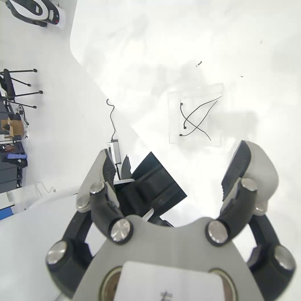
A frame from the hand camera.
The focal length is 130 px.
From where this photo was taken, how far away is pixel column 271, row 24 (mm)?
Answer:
134 millimeters
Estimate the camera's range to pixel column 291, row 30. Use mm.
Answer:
123 millimeters
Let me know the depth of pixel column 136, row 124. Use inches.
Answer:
13.3 inches
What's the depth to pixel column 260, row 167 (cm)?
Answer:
6.6 centimeters
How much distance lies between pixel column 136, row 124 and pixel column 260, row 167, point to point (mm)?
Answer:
299 millimeters
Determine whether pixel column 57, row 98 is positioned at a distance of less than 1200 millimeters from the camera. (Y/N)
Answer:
N
